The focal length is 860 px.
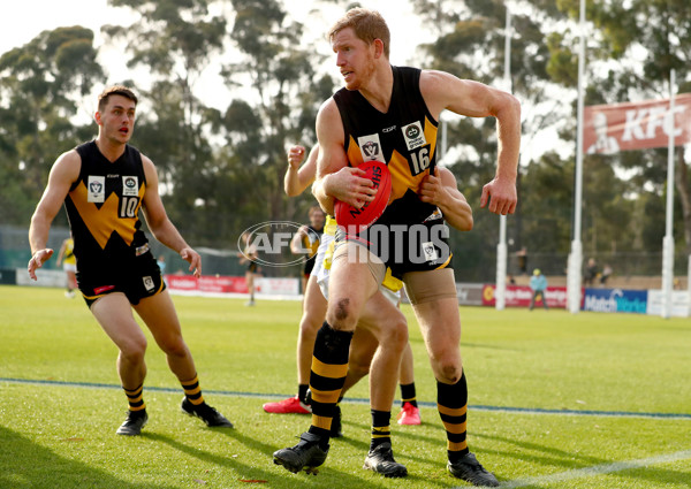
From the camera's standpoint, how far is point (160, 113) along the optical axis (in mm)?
49562

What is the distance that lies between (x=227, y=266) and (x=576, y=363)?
30.2m

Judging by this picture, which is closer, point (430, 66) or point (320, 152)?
point (320, 152)

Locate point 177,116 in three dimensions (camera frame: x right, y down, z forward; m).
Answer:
(-9.69, -7.39, 49.88)

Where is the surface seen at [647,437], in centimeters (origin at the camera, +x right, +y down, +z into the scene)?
(206, 132, 587)

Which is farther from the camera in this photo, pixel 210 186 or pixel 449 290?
pixel 210 186

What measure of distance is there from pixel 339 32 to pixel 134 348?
2465 millimetres

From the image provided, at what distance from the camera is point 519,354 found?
510 inches

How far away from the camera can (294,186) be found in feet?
20.5

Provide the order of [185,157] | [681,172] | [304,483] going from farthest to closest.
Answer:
[185,157]
[681,172]
[304,483]

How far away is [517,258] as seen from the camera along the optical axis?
3969 centimetres

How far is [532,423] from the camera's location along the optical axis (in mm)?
6414

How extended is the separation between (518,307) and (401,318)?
3042 centimetres

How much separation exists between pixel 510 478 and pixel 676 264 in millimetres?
35220

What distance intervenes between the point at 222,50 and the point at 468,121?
1477cm

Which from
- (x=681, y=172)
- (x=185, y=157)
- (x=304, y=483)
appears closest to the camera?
(x=304, y=483)

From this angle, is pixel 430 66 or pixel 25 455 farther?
pixel 430 66

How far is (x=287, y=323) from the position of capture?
63.3 ft

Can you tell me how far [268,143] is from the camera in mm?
49625

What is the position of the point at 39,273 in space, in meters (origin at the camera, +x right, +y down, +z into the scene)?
(-14.81, 1.39, 41.78)

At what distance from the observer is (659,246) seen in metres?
55.7

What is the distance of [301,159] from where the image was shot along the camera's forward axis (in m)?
6.23

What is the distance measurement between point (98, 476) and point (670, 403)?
545cm
